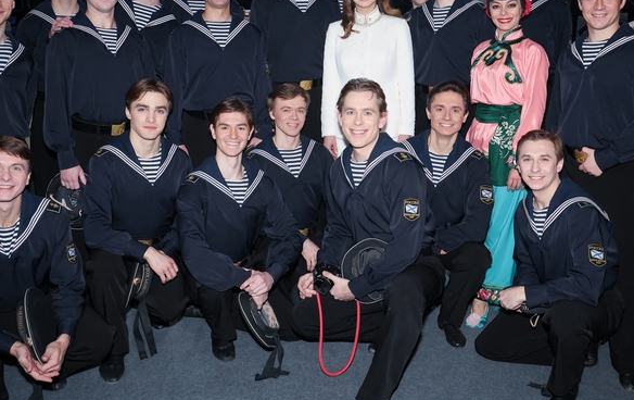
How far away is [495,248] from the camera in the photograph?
320 centimetres

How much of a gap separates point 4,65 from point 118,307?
4.46 feet

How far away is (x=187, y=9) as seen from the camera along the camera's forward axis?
3.88 metres

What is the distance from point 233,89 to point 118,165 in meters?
0.82

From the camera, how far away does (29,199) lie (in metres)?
2.71

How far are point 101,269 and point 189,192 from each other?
52 centimetres

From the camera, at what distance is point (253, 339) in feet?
10.7

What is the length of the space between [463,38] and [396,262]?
1.49 meters

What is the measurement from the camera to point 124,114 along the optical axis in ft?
11.2

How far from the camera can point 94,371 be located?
295 centimetres

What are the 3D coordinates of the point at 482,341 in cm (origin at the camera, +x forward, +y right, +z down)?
(295, 76, 65)

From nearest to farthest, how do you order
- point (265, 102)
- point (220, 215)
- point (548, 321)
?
point (548, 321) → point (220, 215) → point (265, 102)

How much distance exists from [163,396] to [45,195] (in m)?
1.61

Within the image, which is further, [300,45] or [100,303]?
[300,45]

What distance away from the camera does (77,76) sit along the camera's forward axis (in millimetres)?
3296

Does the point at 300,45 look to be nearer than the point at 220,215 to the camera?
No

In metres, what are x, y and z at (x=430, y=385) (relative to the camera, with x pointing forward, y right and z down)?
(2.82, 0.49, 0.81)

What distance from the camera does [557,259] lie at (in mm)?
2745

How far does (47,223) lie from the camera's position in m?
2.67

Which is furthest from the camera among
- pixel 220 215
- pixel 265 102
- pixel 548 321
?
pixel 265 102

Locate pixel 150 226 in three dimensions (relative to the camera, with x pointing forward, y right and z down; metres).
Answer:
(3.17, -0.82, 0.13)

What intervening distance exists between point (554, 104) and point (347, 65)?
43.3 inches
